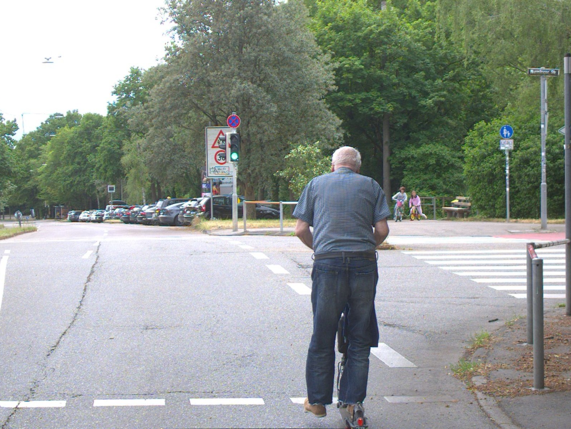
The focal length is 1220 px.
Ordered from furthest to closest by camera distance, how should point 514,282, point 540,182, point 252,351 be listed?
point 540,182 → point 514,282 → point 252,351

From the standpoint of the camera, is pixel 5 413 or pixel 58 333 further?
pixel 58 333

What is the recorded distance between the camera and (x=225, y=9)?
46.0 meters

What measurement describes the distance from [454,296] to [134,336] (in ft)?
19.0

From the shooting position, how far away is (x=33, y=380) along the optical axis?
382 inches

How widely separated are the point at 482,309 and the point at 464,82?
4099 cm

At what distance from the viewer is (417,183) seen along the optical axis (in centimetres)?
5493

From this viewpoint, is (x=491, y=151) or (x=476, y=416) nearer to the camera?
(x=476, y=416)

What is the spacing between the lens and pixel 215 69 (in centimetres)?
4676

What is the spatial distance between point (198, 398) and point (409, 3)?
5776cm

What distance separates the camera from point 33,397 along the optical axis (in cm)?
898

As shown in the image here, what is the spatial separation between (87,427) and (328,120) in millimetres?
38978

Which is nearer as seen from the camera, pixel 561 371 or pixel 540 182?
pixel 561 371

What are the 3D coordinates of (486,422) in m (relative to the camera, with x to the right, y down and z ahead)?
(1.34, 1.37, 8.19)

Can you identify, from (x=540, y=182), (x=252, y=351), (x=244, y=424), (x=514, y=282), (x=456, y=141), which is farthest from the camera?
(x=456, y=141)

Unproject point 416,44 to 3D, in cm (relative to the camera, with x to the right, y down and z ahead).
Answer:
(590, -762, 5529)

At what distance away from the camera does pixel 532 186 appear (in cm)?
3940

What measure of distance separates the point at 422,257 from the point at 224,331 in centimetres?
1041

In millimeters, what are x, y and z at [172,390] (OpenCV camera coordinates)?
(-862, 1328, 9301)

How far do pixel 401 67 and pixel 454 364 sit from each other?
148ft

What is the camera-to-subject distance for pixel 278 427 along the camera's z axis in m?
8.00

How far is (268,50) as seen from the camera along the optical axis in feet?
149

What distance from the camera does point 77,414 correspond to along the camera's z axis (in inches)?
330
